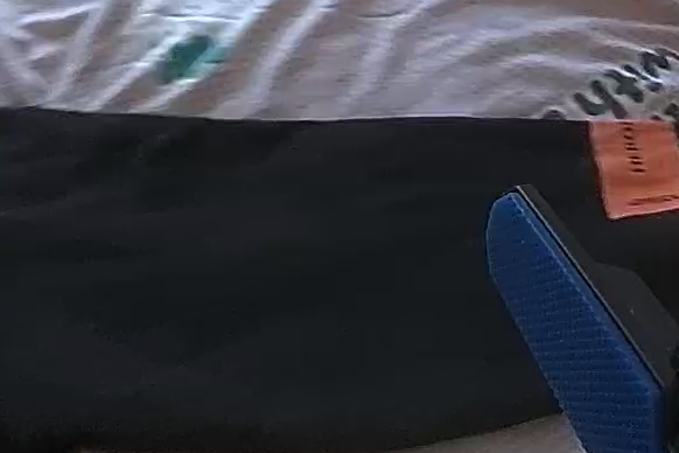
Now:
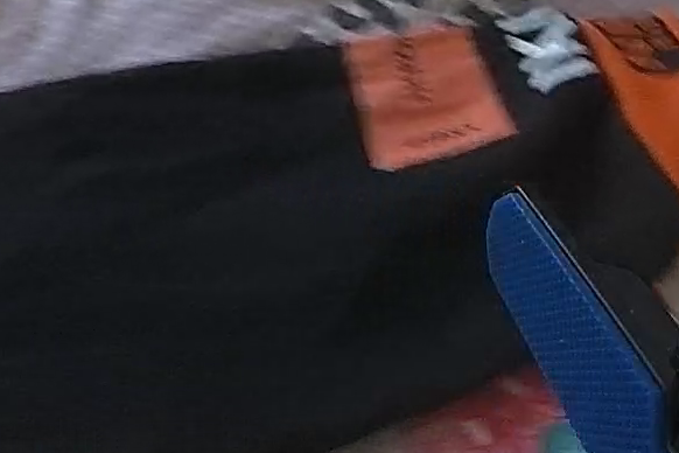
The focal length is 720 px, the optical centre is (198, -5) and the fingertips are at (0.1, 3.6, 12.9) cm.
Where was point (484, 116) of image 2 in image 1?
out of view
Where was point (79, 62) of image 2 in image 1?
[387, 107]
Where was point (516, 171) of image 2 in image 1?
out of view
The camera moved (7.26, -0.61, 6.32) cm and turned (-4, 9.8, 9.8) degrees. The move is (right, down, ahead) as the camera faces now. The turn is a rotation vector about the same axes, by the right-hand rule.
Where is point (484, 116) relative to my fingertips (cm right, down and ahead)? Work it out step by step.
Match in image 1: out of view, so can't triangulate
Depth ≈ 19.8 cm
Right of the camera ≈ 8.4 cm
Down from the camera ≈ 3.6 cm
From the fingertips = (right, down, depth) − fingertips = (8.4, 3.6, 19.8) − (0.1, 3.6, 12.9) = (8.3, 0.0, 6.9) cm
Is that point where the fingertips would close? no
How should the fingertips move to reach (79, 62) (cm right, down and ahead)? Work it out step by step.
Match in image 1: (387, 107)
Lens distortion: small
Without the rotation = (387, 107) rotated by (4, -9.8, -9.8) degrees = (271, 31)
Parallax in x = 271 − 79 = 192 px
Pixels from centre = 271 − 198 = 73 px
Depth = (focal length × move right − pixels from centre × move ahead) ÷ parallax = (720 × 7.26 − 73 × 6.32) ÷ 192 = (5227.2 − 461.36) ÷ 192 = 4765.84 ÷ 192 = 24.8 cm
Right of the camera = (x − centre x) × depth ÷ focal length = (79 − 198) × 24.8 ÷ 720 = -4.1 cm
Down from the camera = (y − centre y) × depth ÷ focal length = (62 − (-5)) × 24.8 ÷ 720 = 2.3 cm
From the fingertips = (right, down, depth) − fingertips = (-4.1, 2.3, 24.8) − (0.1, 3.6, 12.9) = (-4.2, -1.3, 11.9) cm
Is that point where the fingertips would close? no
